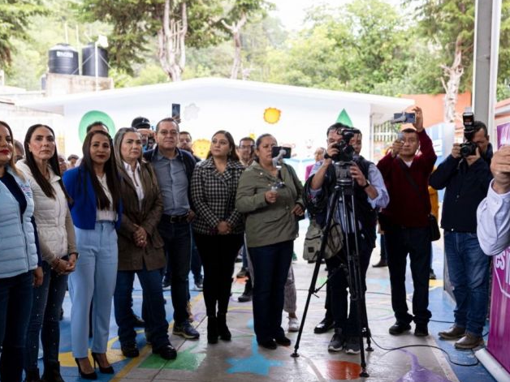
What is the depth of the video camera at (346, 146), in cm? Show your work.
Opposite edges: (348, 126), (342, 161)
Actual size ≈ 27.7 cm
Size in the image = √((348 − 342)² + (161 − 126)²) = 36 px
Focal length ≈ 560 px
Depth = focal length × actual size / size in the image = 560 × 27.7 / 36 = 430.9 cm
